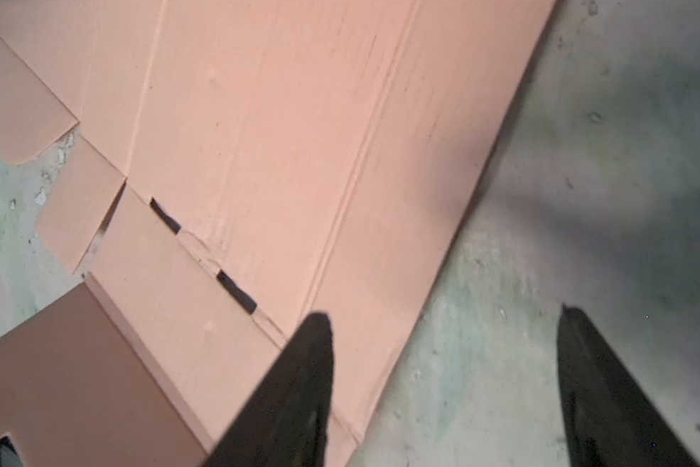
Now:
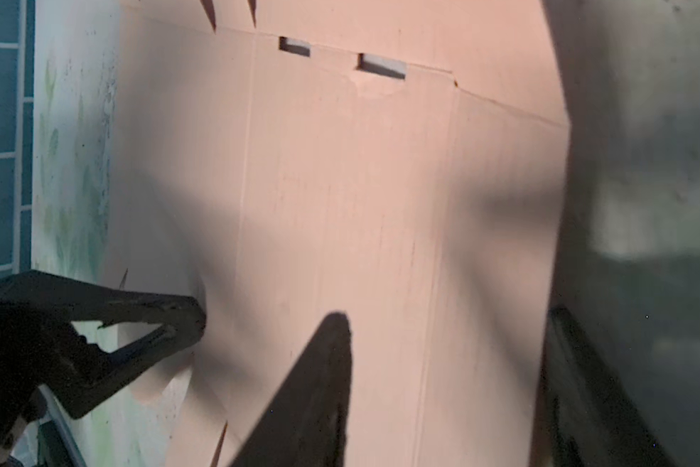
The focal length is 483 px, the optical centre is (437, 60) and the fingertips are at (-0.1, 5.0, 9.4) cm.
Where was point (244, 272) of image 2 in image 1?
[165, 44]
